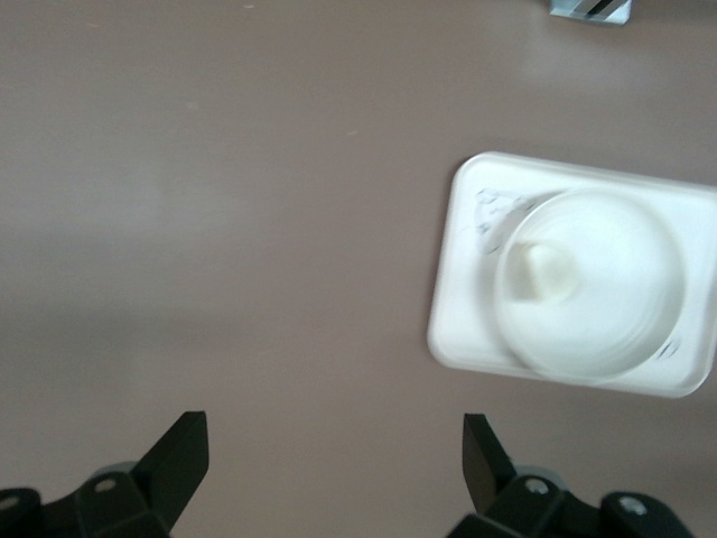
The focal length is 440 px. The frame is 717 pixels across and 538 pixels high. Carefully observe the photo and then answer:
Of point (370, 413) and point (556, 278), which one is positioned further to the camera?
point (370, 413)

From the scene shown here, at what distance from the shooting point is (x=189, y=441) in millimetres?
136

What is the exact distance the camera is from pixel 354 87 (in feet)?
1.429

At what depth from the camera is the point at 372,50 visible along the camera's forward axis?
433 mm

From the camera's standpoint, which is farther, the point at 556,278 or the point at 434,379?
the point at 434,379

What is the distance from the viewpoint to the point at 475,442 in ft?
0.426

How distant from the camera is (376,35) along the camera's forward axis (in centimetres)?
43.2

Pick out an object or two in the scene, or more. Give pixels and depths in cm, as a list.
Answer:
- bun [543, 272]: 41.3 cm
- plate [629, 303]: 45.8 cm
- tray [464, 336]: 45.6 cm

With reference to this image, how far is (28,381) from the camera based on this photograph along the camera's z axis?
446 millimetres

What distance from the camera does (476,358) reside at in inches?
18.02

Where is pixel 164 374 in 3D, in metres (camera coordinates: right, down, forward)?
(-0.207, 0.106, 0.451)

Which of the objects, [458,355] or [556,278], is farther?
[458,355]

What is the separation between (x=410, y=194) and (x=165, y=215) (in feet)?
0.822

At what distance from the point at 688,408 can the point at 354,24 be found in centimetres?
54.4

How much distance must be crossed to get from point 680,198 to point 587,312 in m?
0.154

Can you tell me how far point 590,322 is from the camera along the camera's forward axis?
1.507 feet

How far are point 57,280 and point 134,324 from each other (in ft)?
0.292

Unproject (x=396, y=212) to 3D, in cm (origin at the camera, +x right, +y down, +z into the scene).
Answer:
(3.5, -6.3, 44.7)
